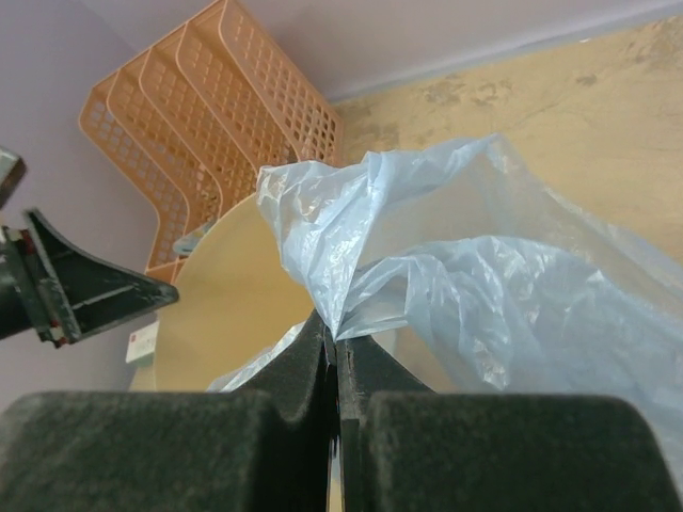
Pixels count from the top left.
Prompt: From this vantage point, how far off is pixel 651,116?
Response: Around 50.4cm.

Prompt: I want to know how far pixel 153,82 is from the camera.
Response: Around 68.3cm.

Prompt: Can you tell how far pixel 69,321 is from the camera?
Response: Around 32.2cm.

